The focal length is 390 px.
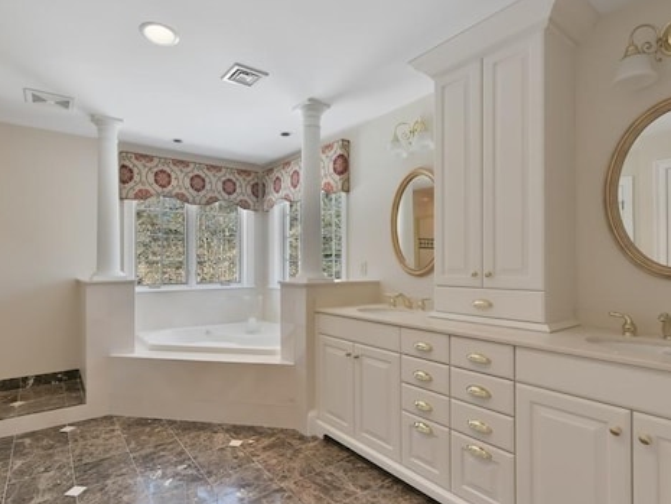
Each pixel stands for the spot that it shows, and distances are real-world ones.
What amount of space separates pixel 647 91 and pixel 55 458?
3713 millimetres

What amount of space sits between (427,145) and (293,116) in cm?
111

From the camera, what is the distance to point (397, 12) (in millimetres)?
1954

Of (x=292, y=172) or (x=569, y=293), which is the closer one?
(x=569, y=293)

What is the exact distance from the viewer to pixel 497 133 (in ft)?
6.64

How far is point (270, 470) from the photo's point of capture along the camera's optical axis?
219 centimetres

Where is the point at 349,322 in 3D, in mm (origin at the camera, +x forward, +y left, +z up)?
(2466, -83, -457)

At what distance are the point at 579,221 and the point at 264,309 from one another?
11.3ft

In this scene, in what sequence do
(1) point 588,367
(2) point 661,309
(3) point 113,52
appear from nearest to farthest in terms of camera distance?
(1) point 588,367 → (2) point 661,309 → (3) point 113,52

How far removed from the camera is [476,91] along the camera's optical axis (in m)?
2.10

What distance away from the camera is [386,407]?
7.16ft

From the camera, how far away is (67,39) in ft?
6.75

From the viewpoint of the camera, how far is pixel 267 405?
2.80 metres

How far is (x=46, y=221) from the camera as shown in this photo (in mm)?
3358

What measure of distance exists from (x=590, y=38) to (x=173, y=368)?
325 centimetres

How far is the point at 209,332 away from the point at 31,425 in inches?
67.3

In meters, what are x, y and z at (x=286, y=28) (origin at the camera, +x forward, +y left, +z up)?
(2.04, 0.26, 1.13)

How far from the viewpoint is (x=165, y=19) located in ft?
6.32

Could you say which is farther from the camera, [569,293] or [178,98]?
[178,98]

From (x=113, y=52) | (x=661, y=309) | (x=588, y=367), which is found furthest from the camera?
(x=113, y=52)

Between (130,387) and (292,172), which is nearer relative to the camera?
(130,387)

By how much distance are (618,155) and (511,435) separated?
1372 millimetres

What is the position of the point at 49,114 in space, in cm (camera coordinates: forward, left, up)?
(307, 232, 110)
